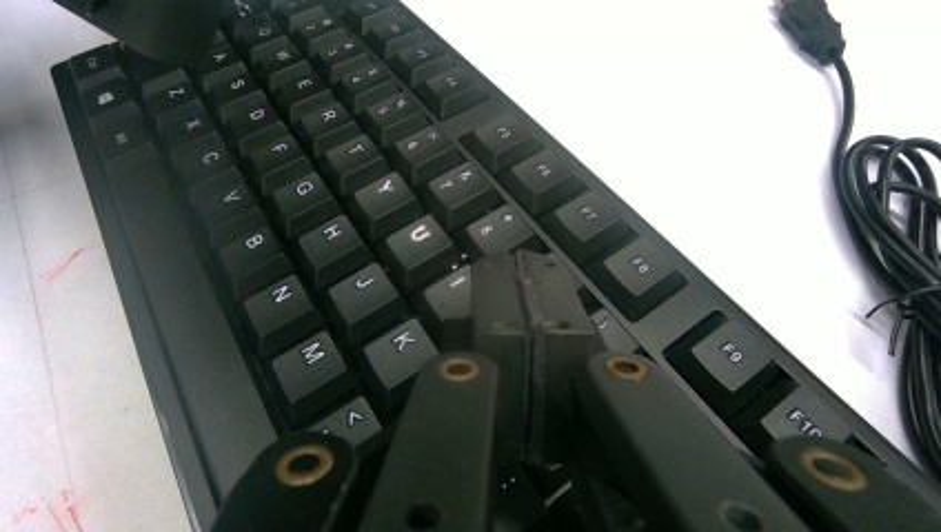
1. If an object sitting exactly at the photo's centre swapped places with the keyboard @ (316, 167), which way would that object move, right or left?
left
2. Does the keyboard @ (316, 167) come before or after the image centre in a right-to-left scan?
after
